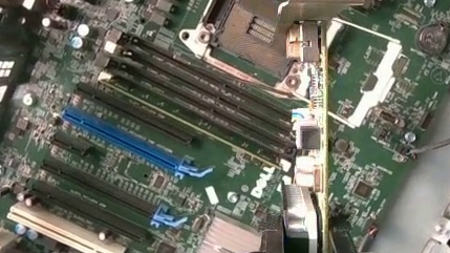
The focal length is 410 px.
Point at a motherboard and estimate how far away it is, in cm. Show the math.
Pixel: (157, 134)
Opposite edges: (37, 39), (416, 144)
Span in pixels = sqrt((416 - 37)**2 + (144 - 39)**2) = 393 px
Actual span ~ 28.8 cm
Depth = focal length * actual span / span in pixels = 410 * 28.8 / 393 = 30.0 cm
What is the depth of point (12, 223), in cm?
30.6
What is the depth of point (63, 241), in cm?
29.7
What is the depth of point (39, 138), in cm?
30.1
